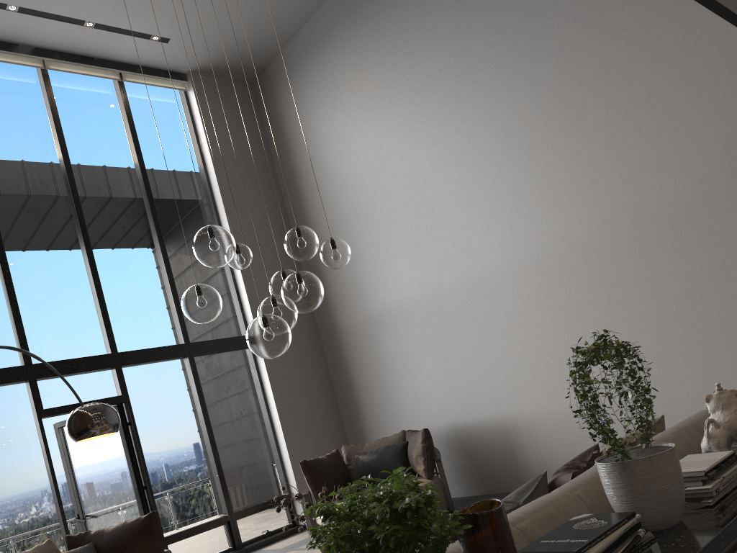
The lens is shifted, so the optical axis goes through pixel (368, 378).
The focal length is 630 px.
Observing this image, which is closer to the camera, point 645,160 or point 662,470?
point 662,470

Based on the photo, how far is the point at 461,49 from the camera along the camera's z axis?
6132 mm

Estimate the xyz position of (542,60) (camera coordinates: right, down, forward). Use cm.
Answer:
(153, -280, 555)

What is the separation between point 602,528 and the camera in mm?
1492

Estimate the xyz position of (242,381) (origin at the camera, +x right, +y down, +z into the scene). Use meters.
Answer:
(-1.57, 0.03, 7.87)

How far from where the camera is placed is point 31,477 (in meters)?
6.13

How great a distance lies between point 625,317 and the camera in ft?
17.7

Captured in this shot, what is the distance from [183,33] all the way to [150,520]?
5.63m

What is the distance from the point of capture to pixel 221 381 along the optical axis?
767 centimetres

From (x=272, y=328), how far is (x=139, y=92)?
6.10m

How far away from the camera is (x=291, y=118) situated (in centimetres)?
815

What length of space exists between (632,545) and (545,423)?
188 inches

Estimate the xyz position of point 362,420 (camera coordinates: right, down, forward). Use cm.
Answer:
(-8, 53, 811)

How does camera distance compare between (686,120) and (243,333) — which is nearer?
(686,120)

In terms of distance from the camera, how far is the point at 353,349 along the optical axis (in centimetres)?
801

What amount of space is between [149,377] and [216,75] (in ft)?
13.6

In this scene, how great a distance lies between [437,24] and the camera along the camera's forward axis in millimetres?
6284

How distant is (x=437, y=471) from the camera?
6737 mm

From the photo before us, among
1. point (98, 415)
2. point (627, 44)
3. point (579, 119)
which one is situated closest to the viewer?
point (98, 415)

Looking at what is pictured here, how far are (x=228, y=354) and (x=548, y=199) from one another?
4.19 meters

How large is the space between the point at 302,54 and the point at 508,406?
5.04 meters

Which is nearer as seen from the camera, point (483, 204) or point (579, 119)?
point (579, 119)

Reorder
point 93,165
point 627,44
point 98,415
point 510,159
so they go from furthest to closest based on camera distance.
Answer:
point 93,165, point 510,159, point 627,44, point 98,415
